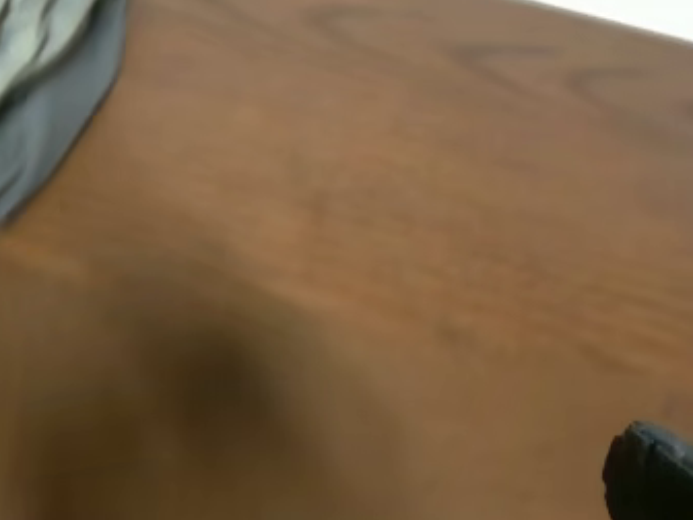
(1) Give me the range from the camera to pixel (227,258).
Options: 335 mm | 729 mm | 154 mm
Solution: 335 mm
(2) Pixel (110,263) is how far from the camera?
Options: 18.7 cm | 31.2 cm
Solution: 31.2 cm
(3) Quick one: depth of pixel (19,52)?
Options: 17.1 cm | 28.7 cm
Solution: 28.7 cm
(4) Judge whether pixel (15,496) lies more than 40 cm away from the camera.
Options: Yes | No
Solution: No
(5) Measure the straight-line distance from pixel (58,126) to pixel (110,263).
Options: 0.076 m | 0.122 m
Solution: 0.076 m
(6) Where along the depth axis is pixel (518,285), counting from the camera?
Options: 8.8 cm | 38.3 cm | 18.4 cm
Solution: 38.3 cm
